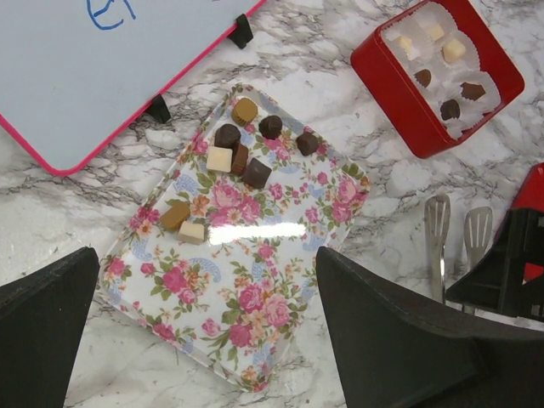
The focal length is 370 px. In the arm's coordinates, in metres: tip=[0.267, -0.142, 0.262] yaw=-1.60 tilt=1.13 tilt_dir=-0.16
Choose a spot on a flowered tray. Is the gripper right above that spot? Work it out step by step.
Flowered tray: pixel (218, 295)
Where the gripper would land: (149, 281)
Gap right in the image ≈ 0.074 m
Gap up in the image ≈ -0.014 m
Image right, in the arm's axes = (cos(yaw), sin(yaw)) = (cos(-1.60), sin(-1.60)) = (-0.029, -1.000)
Image up, in the arm's axes = (-sin(yaw), cos(yaw)) = (1.000, -0.029)
Move = gap right × image right + gap up × image up = 0.074 × (-0.029, -1.000) + (-0.014) × (1.000, -0.029) = (-0.016, -0.074) m
New position = tip + move = (0.267, -0.142) + (-0.016, -0.074) = (0.251, -0.216) m
Length of the move = √((-0.016)² + (-0.074)²) = 0.076 m
Lined up (within 0.02 m)? 0.076 ≥ 0.02, so no
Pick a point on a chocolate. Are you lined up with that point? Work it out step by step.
Chocolate: pixel (271, 123)
Where the gripper would land: (149, 281)
Gap right in the image ≈ 0.133 m
Gap up in the image ≈ 0.184 m
Image right, in the arm's axes = (cos(yaw), sin(yaw)) = (cos(-1.60), sin(-1.60)) = (-0.029, -1.000)
Image up, in the arm's axes = (-sin(yaw), cos(yaw)) = (1.000, -0.029)
Move = gap right × image right + gap up × image up = 0.133 × (-0.029, -1.000) + 0.184 × (1.000, -0.029) = (0.180, -0.138) m
New position = tip + move = (0.267, -0.142) + (0.180, -0.138) = (0.447, -0.280) m
Length of the move = √(0.180² + (-0.138)²) = 0.227 m
Lined up (within 0.02 m)? 0.227 ≥ 0.02, so no
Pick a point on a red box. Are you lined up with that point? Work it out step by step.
Red box: pixel (376, 65)
Where the gripper would land: (149, 281)
Gap right in the image ≈ 0.277 m
Gap up in the image ≈ 0.277 m
Image right, in the arm's axes = (cos(yaw), sin(yaw)) = (cos(-1.60), sin(-1.60)) = (-0.029, -1.000)
Image up, in the arm's axes = (-sin(yaw), cos(yaw)) = (1.000, -0.029)
Move = gap right × image right + gap up × image up = 0.277 × (-0.029, -1.000) + 0.277 × (1.000, -0.029) = (0.269, -0.285) m
New position = tip + move = (0.267, -0.142) + (0.269, -0.285) = (0.536, -0.427) m
Length of the move = √(0.269² + (-0.285)²) = 0.392 m
Lined up (within 0.02 m)? 0.392 ≥ 0.02, so no
